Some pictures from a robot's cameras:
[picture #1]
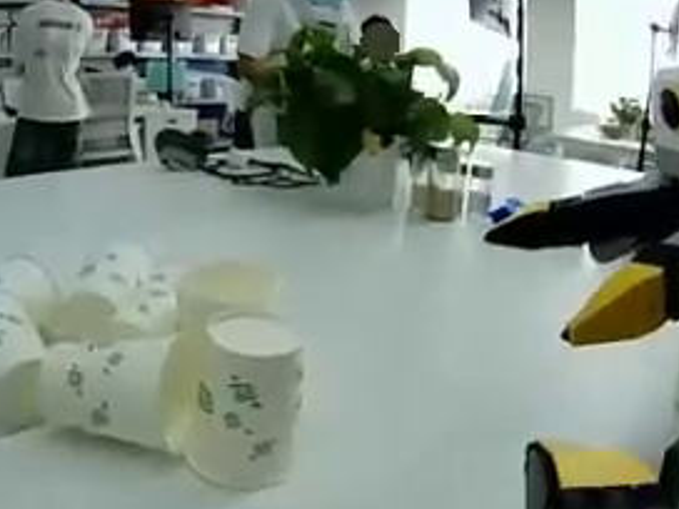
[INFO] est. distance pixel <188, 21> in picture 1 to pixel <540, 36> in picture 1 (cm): 388.9
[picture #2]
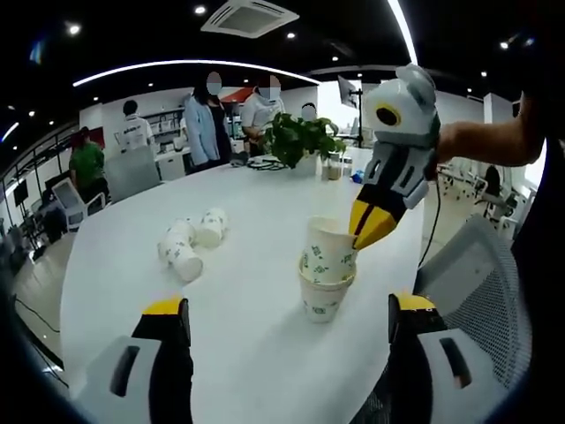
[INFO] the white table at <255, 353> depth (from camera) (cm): 19.2
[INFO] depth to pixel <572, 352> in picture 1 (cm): 45.6
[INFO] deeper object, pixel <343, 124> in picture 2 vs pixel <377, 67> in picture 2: pixel <343, 124> in picture 2
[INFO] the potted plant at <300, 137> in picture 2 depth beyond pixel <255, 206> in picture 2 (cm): 14.8
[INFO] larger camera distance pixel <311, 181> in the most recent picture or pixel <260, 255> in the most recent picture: pixel <311, 181> in the most recent picture
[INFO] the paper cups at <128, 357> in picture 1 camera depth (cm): 27.8
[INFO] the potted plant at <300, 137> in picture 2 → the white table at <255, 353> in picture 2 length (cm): 75.3
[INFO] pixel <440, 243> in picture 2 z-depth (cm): 154.4
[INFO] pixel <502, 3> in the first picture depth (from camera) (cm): 218.6
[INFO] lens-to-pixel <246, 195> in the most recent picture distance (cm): 68.4
